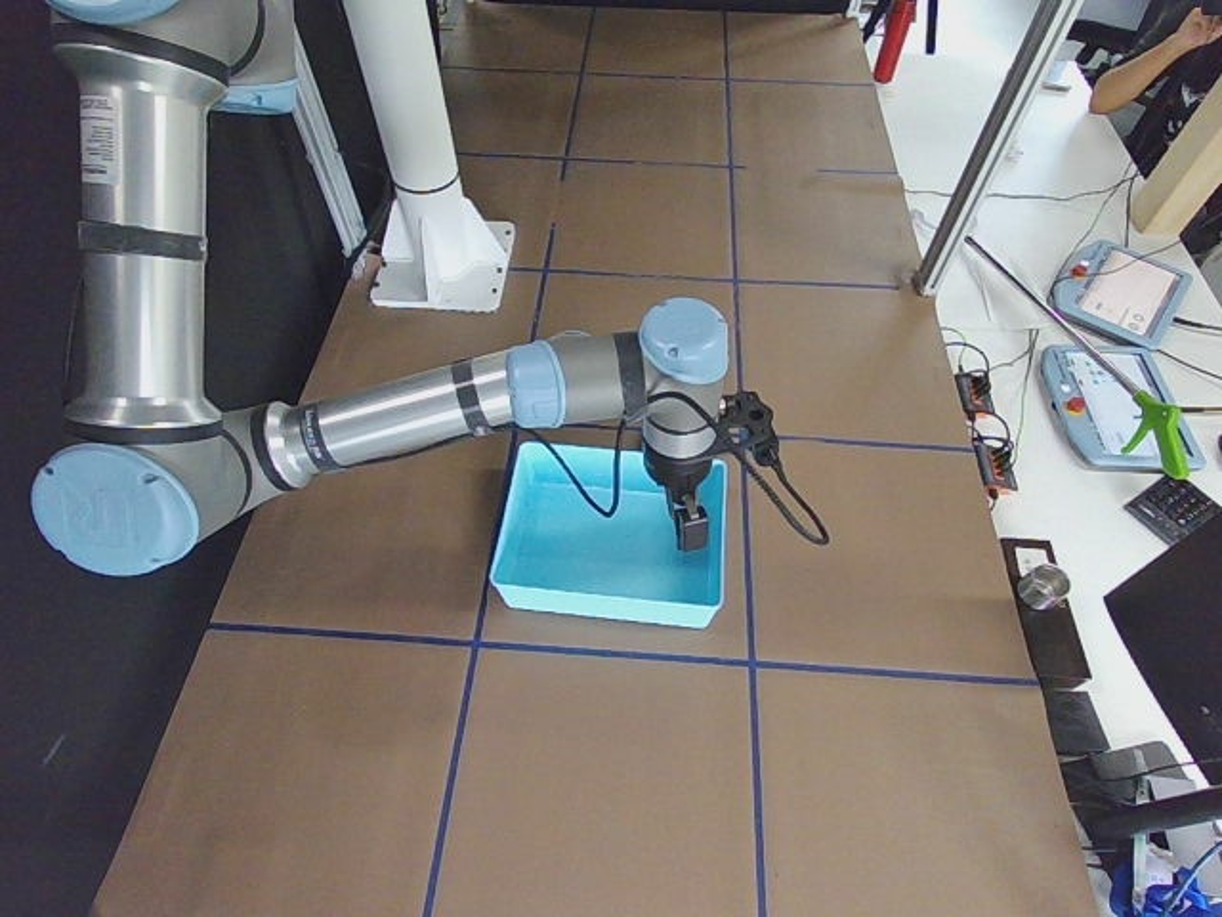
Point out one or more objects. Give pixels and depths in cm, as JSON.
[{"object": "small metal cup", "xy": [1045, 585], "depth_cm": 108.9}, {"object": "red fire extinguisher", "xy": [898, 27], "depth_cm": 199.4}, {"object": "black keyboard", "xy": [1173, 507], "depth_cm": 126.2}, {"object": "green handled reach grabber", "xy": [1165, 417], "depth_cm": 123.3}, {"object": "black laptop", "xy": [1169, 612], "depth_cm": 89.6}, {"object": "orange black connector box", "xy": [974, 388], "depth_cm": 138.3}]
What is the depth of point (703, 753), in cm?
93.8
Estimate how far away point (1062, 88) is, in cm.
210.5
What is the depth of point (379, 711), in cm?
97.0
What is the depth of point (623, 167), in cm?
169.7
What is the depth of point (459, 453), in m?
1.215
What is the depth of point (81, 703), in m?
0.923
